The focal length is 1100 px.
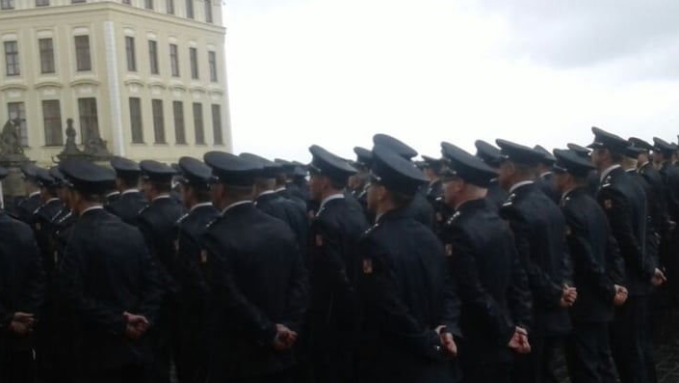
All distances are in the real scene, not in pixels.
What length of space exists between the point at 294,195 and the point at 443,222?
1507 millimetres

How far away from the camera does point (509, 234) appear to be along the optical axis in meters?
6.35

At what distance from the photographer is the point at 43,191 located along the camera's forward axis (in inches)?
426

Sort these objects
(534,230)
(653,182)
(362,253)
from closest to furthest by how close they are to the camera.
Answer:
(362,253) < (534,230) < (653,182)

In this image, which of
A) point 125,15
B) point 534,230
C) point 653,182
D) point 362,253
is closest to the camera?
point 362,253

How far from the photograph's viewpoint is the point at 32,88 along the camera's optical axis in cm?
5754

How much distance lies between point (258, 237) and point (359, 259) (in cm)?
67

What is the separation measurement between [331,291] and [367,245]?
1.66 metres

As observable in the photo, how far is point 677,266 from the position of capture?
45.5ft

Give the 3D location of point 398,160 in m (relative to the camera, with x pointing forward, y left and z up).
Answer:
(5.94, -0.31, 0.17)

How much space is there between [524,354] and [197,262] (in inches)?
90.0

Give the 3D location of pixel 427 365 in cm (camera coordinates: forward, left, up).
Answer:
(566, -45, -89)

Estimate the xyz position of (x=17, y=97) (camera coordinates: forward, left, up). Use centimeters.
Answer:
(5791, 1700, 494)

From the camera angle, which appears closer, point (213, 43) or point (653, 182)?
point (653, 182)

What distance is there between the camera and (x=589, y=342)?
7.62m

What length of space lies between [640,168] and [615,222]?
373cm

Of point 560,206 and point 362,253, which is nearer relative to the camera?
point 362,253

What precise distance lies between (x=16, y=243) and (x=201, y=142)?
56304 millimetres

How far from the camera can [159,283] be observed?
6914mm

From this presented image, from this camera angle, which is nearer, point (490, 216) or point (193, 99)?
point (490, 216)

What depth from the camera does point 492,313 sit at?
606 centimetres

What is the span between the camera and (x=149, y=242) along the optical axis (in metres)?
8.38

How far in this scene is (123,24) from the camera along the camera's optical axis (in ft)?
186
